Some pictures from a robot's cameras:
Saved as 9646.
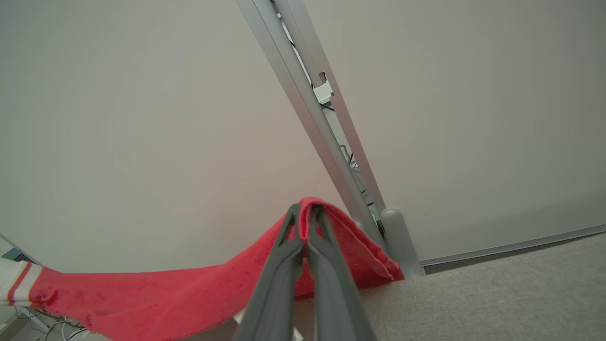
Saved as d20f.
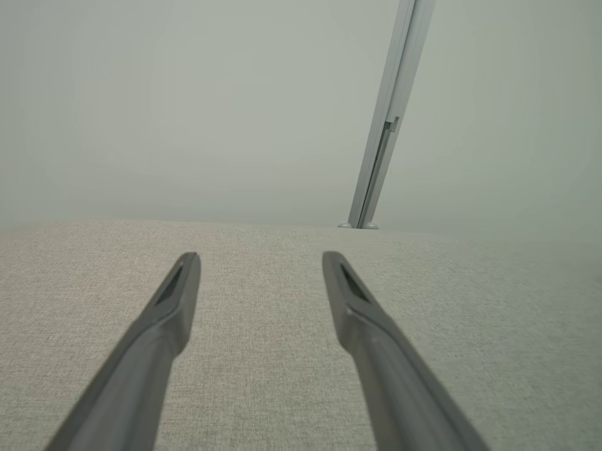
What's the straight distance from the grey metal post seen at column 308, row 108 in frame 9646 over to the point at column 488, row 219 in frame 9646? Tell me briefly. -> Estimated: 0.371 m.
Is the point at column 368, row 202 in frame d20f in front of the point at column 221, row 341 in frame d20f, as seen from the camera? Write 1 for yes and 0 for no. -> 0
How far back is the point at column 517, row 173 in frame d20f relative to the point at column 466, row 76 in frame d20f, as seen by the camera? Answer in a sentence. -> The point at column 517, row 173 in frame d20f is farther by 0.119 m.
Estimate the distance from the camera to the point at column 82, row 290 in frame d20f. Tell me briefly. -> That's 0.270 m.
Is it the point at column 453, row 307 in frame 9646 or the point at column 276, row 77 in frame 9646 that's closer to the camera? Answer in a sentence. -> The closer one is the point at column 453, row 307 in frame 9646.
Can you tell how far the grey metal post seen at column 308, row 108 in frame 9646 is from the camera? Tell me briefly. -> Estimated at 0.363 m.
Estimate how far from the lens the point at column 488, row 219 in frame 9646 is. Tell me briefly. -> I'd say 0.408 m.
